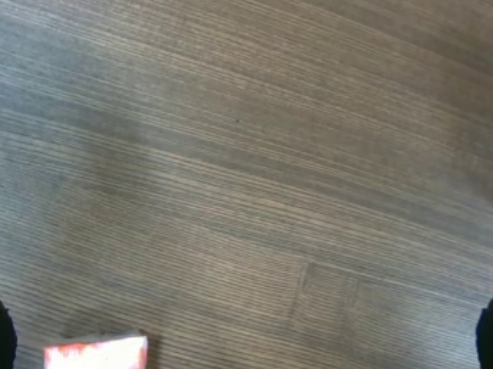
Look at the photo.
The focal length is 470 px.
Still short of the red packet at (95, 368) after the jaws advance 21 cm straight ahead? no
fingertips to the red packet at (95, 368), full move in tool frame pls left: 77 mm, down: 127 mm, forward: 95 mm
